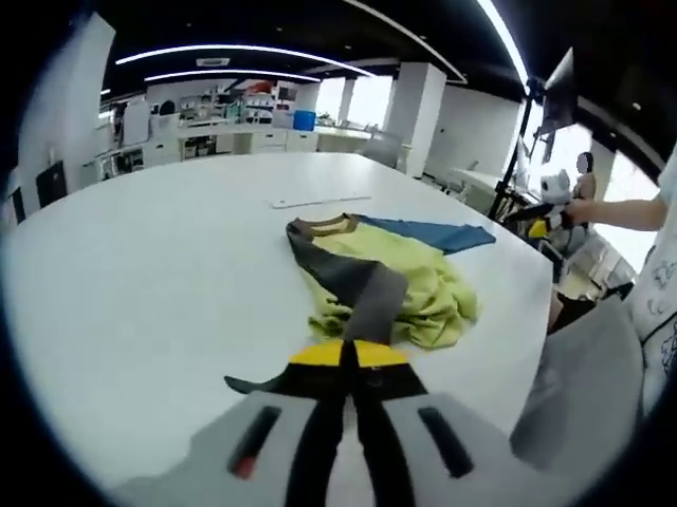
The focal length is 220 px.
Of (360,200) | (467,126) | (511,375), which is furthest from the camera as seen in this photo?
(467,126)

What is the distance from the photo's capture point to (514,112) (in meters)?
3.045

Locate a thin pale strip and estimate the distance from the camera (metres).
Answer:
(317, 201), 0.548 metres

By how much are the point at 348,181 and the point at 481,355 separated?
65.2cm

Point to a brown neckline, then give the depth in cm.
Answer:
(324, 224), 44.6 cm

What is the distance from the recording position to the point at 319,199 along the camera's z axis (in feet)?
1.841

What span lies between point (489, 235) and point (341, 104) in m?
6.433

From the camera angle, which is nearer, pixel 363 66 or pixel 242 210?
pixel 242 210

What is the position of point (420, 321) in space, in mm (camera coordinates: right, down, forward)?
(89, 89, 253)

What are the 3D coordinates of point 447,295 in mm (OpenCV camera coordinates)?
(136, 63, 278)

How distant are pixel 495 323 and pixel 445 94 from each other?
5722 mm

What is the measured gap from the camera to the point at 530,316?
1.031ft

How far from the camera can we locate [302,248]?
35.3cm

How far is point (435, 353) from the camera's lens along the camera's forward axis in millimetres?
239

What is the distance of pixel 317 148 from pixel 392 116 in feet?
8.071

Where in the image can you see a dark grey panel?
(354, 281)

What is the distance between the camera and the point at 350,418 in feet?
0.528

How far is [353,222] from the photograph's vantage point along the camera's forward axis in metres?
0.468

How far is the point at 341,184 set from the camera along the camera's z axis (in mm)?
692

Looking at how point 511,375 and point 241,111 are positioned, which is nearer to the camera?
point 511,375
